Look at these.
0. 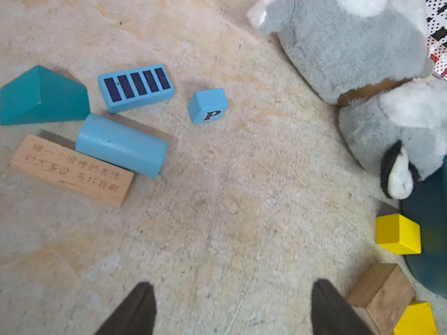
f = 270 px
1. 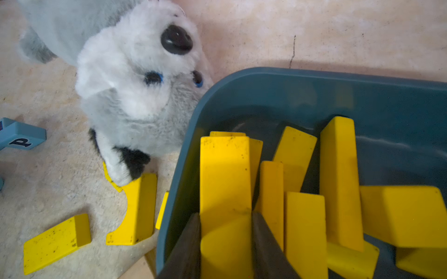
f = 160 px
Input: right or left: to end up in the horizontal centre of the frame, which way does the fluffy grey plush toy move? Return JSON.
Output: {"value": "right"}
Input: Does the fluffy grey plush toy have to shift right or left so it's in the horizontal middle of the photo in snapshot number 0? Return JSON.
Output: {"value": "left"}
